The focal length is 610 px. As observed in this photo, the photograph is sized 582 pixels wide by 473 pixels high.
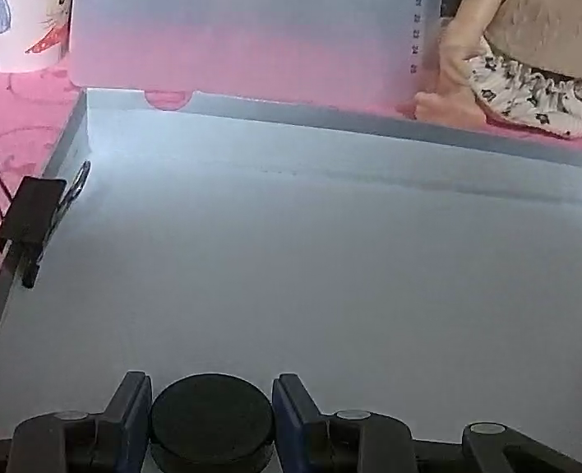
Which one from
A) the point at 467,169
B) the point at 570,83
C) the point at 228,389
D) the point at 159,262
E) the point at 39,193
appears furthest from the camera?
the point at 570,83

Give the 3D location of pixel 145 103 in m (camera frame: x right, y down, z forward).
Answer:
(-0.063, -0.059, 0.260)

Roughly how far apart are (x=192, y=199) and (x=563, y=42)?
282 millimetres

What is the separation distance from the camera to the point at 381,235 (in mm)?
254

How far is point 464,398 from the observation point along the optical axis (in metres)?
0.196

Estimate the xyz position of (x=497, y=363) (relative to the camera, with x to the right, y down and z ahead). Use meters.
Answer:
(0.076, 0.045, 0.212)

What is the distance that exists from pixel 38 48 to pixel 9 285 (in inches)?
8.35

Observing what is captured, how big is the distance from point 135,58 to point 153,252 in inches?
6.02

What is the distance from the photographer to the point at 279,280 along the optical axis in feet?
0.732

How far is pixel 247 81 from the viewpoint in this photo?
1.161 ft

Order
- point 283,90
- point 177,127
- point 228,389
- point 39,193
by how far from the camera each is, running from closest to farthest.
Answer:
point 228,389 < point 39,193 < point 177,127 < point 283,90

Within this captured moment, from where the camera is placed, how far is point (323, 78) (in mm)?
365

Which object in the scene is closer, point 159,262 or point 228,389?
point 228,389

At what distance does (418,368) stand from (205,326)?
74 millimetres

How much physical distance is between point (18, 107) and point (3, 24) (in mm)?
58

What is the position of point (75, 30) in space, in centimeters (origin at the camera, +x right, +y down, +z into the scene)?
(-11.5, -11.3, 30.6)

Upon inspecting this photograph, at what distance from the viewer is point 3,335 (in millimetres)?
162

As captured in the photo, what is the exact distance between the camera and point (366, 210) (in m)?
0.266

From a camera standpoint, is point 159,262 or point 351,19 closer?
point 159,262

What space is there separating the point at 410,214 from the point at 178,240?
105mm

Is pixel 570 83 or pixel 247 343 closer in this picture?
pixel 247 343

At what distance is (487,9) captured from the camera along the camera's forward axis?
0.372 meters

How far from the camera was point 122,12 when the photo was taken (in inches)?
12.50
